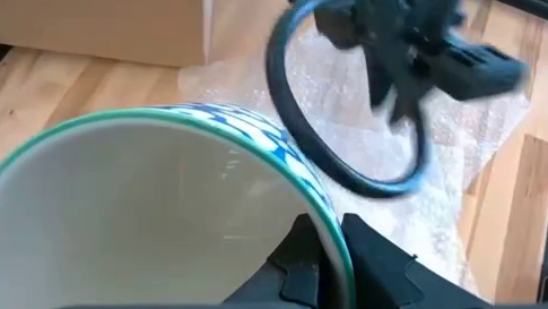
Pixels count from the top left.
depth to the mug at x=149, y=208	5 in
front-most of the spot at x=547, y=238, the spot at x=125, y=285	the spot at x=125, y=285
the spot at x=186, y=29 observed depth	17 in
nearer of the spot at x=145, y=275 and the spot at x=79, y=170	the spot at x=79, y=170
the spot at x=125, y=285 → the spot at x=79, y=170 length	2 in
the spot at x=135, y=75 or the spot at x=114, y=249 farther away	the spot at x=135, y=75
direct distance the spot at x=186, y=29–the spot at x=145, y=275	14 in
